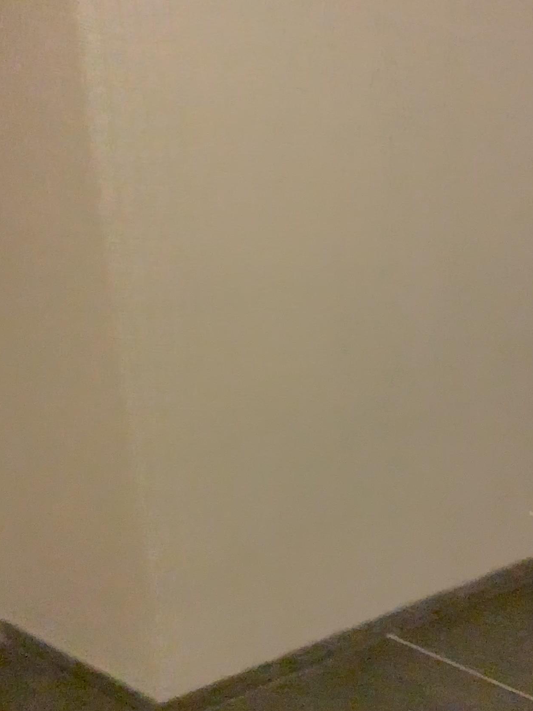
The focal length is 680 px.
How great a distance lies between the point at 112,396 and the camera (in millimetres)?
1454

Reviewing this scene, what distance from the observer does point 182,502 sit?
1518mm

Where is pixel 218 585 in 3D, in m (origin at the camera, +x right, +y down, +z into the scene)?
(-0.11, 0.54, 1.60)

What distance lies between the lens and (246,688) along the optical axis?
167 cm

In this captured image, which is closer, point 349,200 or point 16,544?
point 349,200

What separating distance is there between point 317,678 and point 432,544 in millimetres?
482

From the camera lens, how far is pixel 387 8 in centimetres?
146

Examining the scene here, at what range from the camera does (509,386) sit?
1871 mm

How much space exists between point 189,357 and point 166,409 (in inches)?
4.7

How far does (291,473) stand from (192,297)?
0.50 metres

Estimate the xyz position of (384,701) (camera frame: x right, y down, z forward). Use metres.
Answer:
(0.28, 0.82, 1.62)

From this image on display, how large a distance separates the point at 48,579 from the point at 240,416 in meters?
0.68

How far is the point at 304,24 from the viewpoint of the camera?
1.38 metres

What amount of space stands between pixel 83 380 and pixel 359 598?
942 millimetres

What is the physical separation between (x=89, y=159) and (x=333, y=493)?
37.7 inches

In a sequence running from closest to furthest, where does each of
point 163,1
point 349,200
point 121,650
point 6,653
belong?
point 163,1, point 349,200, point 121,650, point 6,653

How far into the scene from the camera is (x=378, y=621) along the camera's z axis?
186 centimetres

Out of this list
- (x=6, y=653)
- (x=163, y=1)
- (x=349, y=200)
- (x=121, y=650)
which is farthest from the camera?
(x=6, y=653)

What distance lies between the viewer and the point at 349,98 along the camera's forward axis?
147 cm

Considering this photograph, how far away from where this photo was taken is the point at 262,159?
4.62 ft

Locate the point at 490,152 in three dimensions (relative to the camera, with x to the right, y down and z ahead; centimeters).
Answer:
(55, -50, 168)

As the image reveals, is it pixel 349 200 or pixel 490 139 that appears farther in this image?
pixel 490 139
